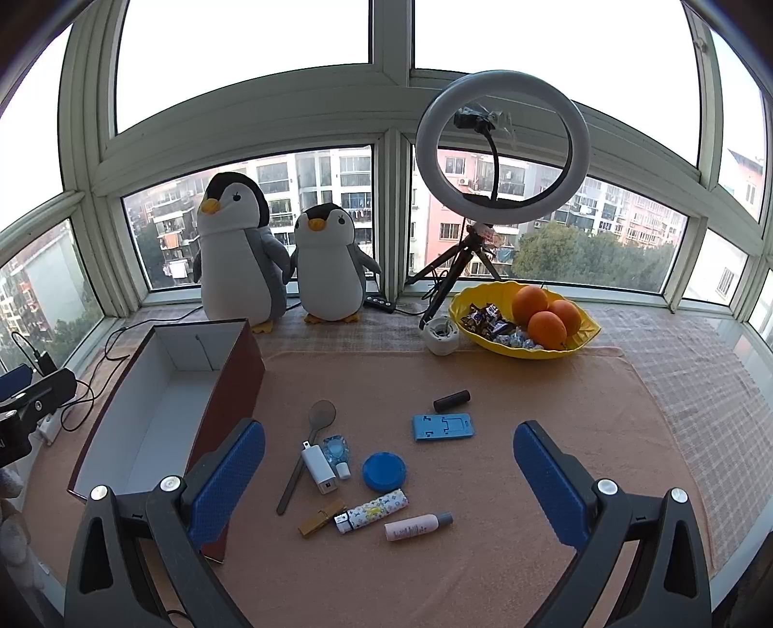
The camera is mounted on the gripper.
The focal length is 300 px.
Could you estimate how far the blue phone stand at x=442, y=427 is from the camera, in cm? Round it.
Approximately 37 cm.

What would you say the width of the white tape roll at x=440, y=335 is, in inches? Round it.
I'd say 2 in.

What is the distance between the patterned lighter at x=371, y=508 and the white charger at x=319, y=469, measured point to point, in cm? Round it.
I get 7 cm.

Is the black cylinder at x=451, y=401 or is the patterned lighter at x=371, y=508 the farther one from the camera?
the black cylinder

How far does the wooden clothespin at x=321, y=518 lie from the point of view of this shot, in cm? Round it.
Estimated at 27 cm.

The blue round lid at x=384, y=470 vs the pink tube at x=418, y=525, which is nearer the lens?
The pink tube is closest.

